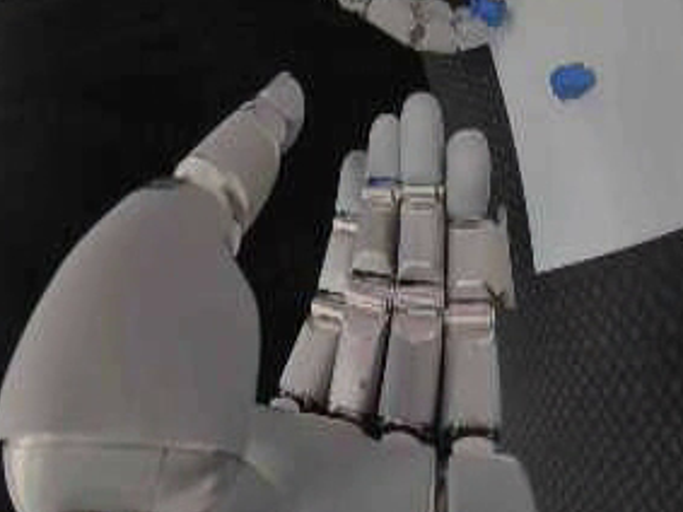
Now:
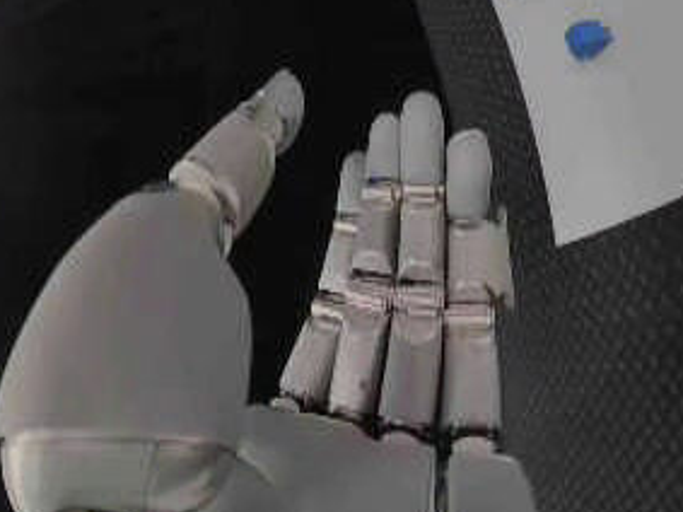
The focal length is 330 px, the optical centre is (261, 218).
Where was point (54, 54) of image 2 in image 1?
[55, 50]
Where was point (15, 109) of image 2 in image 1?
[15, 104]
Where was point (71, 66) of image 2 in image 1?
[72, 63]
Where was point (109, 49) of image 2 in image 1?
[111, 48]
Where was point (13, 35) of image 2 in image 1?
[14, 29]
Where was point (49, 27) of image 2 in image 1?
[51, 23]
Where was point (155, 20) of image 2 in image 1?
[157, 21]
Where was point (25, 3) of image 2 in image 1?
out of view
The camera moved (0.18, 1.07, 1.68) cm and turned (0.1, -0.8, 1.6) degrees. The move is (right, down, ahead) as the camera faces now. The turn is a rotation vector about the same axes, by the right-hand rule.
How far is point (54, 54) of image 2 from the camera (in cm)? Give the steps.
In image 1: (55, 50)
Lens distortion: too large to triangulate
Depth by eye ≈ 106.0 cm
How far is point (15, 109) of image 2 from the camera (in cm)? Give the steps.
In image 1: (15, 104)
Lens distortion: too large to triangulate
Depth by eye ≈ 100.8 cm
